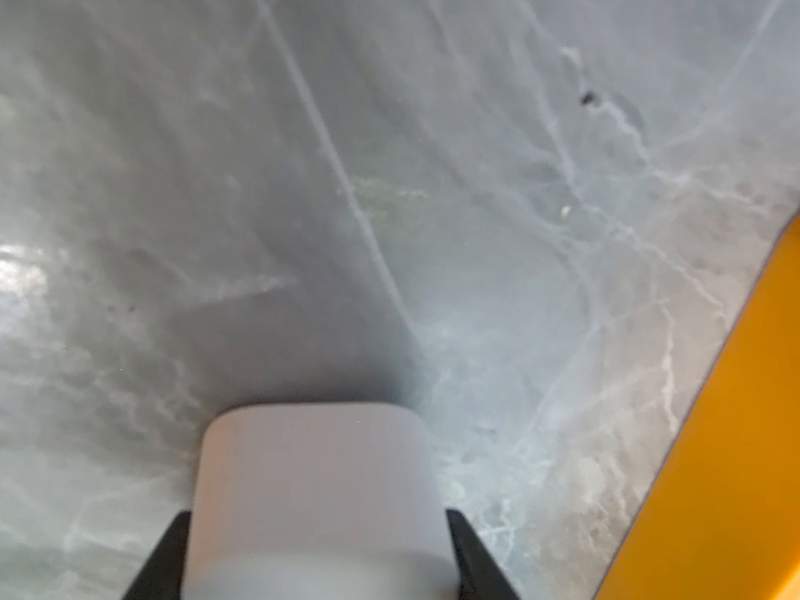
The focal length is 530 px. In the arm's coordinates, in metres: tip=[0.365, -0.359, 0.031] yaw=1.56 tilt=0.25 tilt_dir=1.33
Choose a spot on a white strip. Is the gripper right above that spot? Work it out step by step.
White strip: pixel (312, 486)
Where the gripper would land: (323, 539)
Gap right in the picture: about -0.003 m
Gap up in the picture: about 0.023 m
Picture right, in the arm's axes = (cos(yaw), sin(yaw)) = (cos(1.56), sin(1.56)) = (0.011, 1.000)
Picture up, in the arm's axes = (-sin(yaw), cos(yaw)) = (-1.000, 0.011)
Move = gap right * picture right + gap up * picture up = -0.003 * (0.011, 1.000) + 0.023 * (-1.000, 0.011) = (-0.023, -0.003) m
Target = tip + move = (0.365, -0.359) + (-0.023, -0.003) = (0.342, -0.362) m
Length of the move = sqrt((-0.023)^2 + (-0.003)^2) = 0.023 m
Lined up (within 0.02 m)? 0.023 >= 0.02, so no
